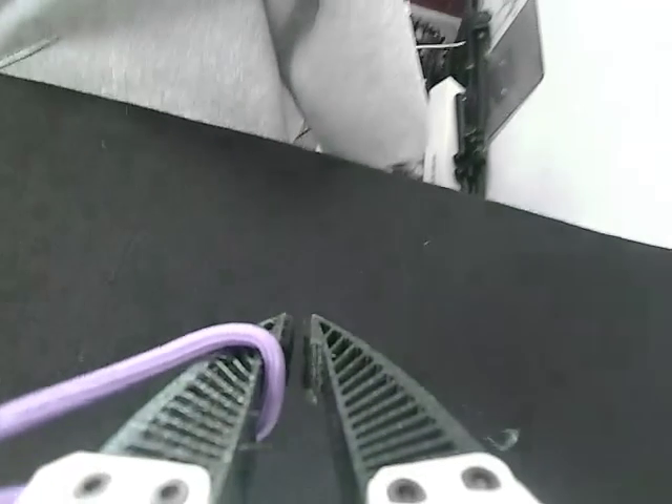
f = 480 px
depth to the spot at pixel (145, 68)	34.9 centimetres
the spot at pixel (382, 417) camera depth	9.4 centimetres
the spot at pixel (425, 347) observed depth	30.3 centimetres
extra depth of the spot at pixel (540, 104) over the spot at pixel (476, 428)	52.0 centimetres
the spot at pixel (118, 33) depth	32.8 centimetres
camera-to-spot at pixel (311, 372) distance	12.1 centimetres
